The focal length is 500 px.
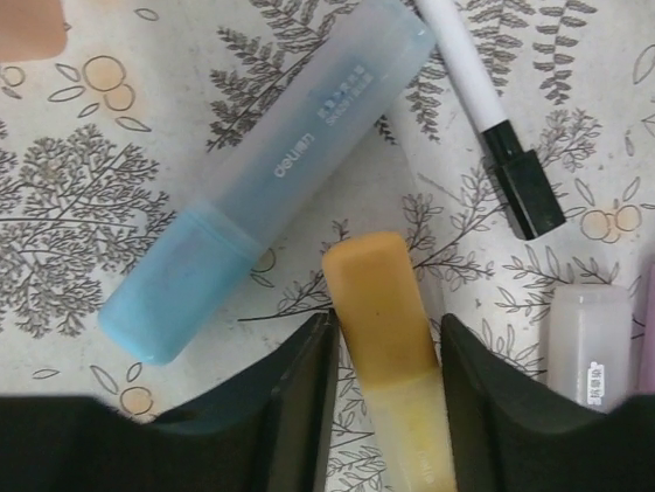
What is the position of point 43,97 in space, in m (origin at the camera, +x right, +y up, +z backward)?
(-0.079, 0.041, -0.152)

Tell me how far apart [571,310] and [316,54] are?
0.331 feet

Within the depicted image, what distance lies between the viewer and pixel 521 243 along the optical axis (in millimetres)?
146

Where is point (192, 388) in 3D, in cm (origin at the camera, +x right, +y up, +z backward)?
(-4.1, -4.4, -15.9)

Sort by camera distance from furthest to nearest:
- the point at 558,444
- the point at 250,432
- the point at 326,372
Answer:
the point at 326,372 > the point at 250,432 > the point at 558,444

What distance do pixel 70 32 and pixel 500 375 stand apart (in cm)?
14.5

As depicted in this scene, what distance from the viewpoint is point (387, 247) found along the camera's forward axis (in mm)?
132

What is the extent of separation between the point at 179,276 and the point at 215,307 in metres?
0.013

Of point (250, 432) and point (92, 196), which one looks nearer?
point (250, 432)

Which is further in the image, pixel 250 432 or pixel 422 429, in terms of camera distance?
pixel 422 429

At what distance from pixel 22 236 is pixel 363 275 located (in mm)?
101

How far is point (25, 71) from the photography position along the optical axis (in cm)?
15.2

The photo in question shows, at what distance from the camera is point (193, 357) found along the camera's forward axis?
158 millimetres

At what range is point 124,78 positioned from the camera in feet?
0.491

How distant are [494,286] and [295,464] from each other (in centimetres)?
8.7

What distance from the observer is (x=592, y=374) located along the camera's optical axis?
5.36 inches

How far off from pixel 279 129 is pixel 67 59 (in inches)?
2.60

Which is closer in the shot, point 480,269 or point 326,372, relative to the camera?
point 326,372

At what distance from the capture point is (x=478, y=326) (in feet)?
0.492

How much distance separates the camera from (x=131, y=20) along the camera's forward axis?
148 millimetres

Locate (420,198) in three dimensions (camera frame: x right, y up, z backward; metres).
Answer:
(0.028, 0.014, -0.147)

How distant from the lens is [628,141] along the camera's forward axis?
0.461ft

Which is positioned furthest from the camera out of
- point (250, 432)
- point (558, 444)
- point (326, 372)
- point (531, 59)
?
point (531, 59)
